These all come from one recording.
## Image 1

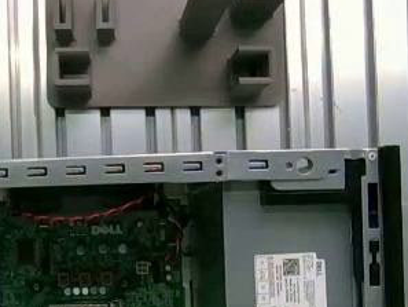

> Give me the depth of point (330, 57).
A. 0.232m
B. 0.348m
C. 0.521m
C
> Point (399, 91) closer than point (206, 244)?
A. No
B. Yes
A
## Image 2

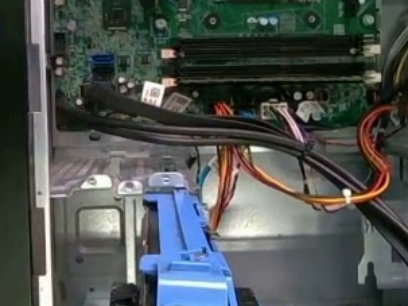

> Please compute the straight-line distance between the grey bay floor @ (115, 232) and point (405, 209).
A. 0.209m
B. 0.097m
A
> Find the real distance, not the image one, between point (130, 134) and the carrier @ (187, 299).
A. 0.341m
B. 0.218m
B
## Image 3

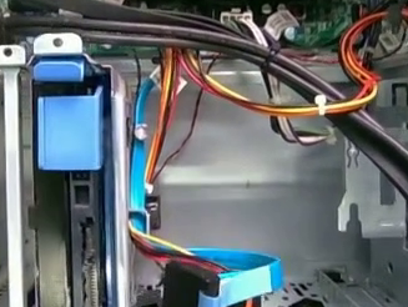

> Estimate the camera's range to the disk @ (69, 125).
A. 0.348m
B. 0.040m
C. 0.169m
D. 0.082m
C
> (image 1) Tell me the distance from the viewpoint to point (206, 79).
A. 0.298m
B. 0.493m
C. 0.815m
B
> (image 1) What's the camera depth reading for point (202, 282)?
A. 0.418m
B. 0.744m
A
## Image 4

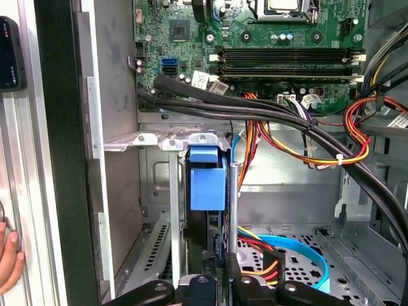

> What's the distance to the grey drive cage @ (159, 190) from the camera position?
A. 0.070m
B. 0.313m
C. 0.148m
B
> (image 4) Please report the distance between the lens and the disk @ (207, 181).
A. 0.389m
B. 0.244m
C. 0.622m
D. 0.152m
D
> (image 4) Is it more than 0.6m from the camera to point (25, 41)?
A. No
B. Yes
A
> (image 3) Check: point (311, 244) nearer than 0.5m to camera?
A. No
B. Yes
B
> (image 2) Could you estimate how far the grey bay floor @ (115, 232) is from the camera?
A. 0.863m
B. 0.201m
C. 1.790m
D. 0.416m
D
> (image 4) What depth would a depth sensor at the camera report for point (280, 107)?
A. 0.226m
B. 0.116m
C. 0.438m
A
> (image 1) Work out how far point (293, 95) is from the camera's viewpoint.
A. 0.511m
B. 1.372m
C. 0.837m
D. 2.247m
A
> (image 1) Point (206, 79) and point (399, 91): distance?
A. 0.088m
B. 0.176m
B
